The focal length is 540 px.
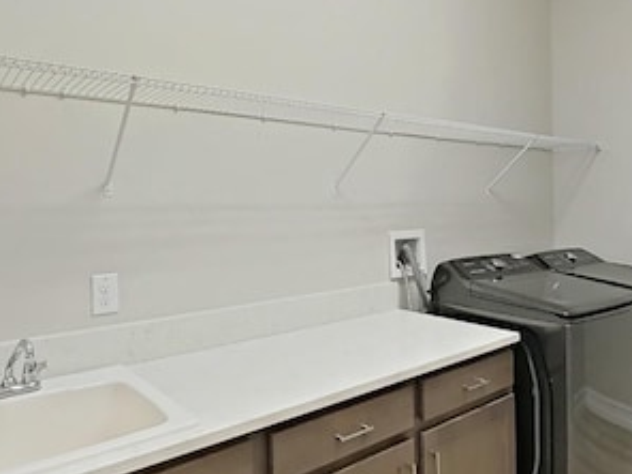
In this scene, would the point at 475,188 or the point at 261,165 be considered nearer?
the point at 261,165

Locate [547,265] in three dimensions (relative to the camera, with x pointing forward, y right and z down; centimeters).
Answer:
(283, 122, 14)

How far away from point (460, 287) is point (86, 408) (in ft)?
5.09

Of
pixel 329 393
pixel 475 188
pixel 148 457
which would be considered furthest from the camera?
pixel 475 188

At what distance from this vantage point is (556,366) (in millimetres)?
1896

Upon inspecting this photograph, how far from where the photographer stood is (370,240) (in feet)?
7.55

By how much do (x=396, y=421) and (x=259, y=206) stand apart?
2.82 ft

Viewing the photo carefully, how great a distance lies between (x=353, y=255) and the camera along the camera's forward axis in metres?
2.24

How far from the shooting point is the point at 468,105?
274 centimetres

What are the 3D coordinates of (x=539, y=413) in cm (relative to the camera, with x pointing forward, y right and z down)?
(194, 79, 61)

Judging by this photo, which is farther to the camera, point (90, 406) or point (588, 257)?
point (588, 257)

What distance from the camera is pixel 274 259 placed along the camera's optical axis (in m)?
1.99

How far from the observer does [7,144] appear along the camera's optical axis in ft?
4.68

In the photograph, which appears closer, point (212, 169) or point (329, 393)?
point (329, 393)

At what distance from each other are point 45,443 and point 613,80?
3217 millimetres

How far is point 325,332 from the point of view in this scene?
201cm

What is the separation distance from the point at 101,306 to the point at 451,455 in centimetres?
114

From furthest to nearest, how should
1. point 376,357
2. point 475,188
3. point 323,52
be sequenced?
point 475,188
point 323,52
point 376,357

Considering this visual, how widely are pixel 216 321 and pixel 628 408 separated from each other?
1.66 metres

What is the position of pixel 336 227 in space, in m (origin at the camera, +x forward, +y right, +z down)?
(2.18, 0.08, -0.05)

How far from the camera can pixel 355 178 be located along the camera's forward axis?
2.24 m

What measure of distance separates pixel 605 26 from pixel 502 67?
2.31ft

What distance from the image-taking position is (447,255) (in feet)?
8.64
